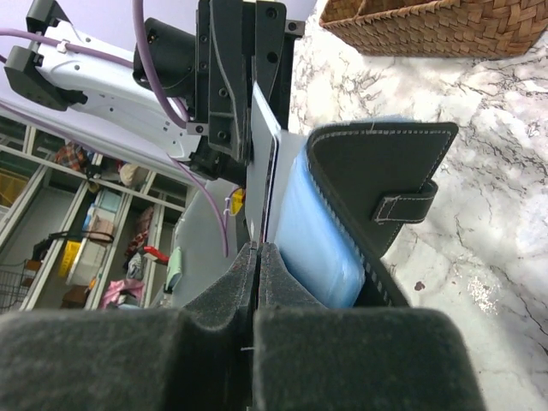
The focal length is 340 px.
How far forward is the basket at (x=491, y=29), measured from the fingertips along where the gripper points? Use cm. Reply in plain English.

18.0 cm.

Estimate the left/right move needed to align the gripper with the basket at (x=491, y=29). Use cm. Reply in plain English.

Maybe 16.8 cm right.

